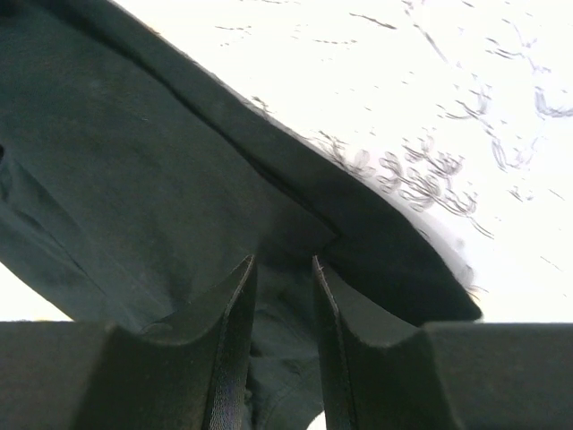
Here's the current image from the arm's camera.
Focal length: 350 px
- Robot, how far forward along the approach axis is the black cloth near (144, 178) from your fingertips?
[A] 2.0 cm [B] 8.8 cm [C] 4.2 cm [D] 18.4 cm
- C
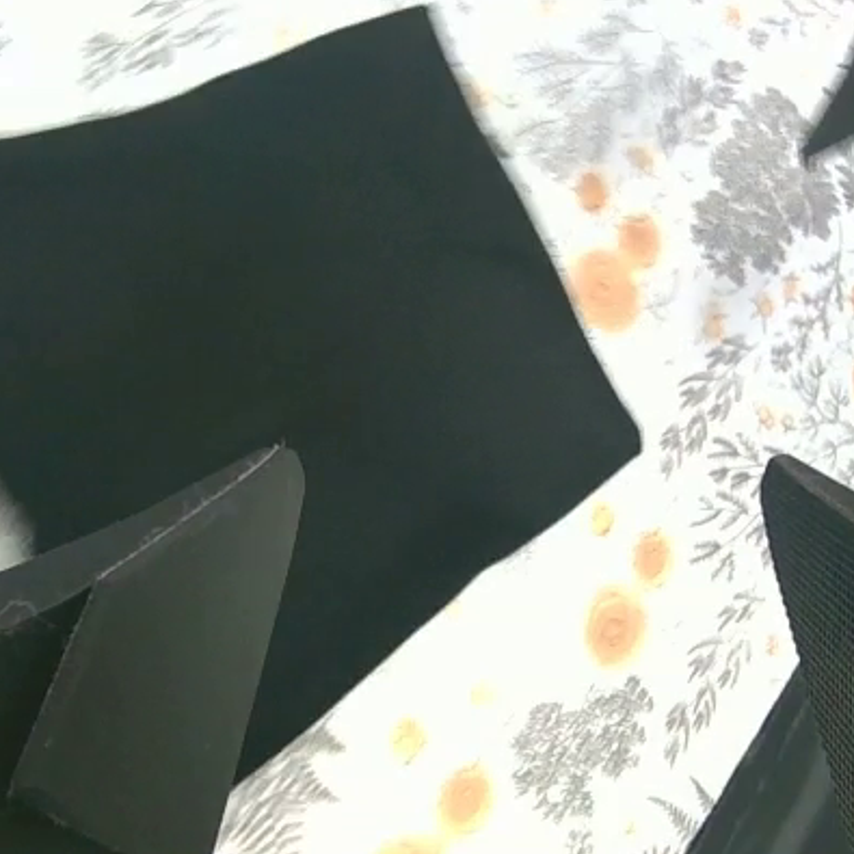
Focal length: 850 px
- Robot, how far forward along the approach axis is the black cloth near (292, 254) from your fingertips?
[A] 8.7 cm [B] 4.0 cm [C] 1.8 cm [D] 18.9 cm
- D
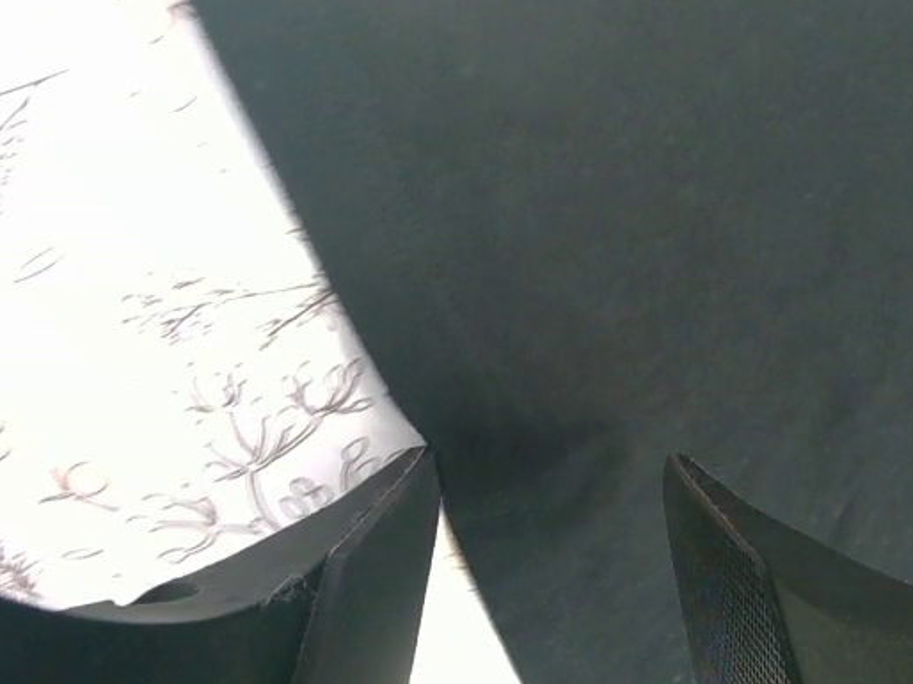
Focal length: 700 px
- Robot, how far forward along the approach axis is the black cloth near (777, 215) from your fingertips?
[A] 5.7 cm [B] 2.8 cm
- A
